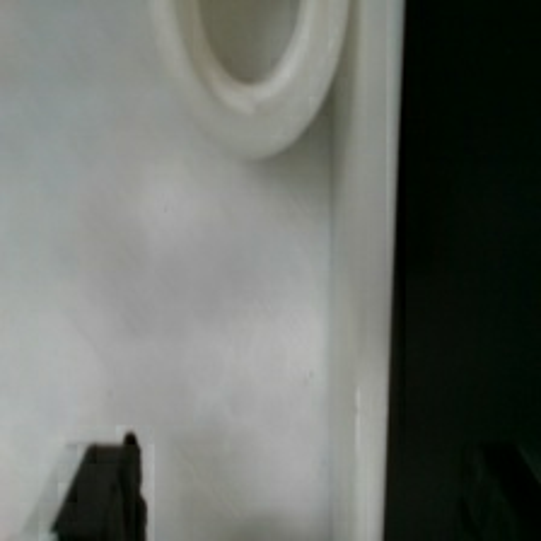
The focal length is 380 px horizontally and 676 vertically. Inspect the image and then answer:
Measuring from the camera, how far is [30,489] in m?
0.108

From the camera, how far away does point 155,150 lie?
9.5cm

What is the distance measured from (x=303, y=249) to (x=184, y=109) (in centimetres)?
3.6

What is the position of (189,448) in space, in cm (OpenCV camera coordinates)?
(-2.4, 2.9, 10.8)

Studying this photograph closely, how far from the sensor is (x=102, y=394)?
4.09 inches

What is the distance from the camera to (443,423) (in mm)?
99

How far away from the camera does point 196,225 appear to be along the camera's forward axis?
0.098 m

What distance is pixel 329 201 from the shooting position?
99 mm

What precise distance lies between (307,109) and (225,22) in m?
0.023

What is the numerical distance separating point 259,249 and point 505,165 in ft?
0.219

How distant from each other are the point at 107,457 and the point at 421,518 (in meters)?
0.080

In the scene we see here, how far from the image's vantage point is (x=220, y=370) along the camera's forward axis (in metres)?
0.104

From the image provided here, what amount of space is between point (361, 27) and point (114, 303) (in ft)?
0.241

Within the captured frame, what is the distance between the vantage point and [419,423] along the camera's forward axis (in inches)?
3.90

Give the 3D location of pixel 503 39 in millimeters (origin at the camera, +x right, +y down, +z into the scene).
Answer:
(57, -32, 96)

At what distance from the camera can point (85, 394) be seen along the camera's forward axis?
10.3 cm

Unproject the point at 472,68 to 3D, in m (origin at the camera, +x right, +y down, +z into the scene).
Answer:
(0.050, -0.028, 0.097)

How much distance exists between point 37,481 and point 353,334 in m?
0.091
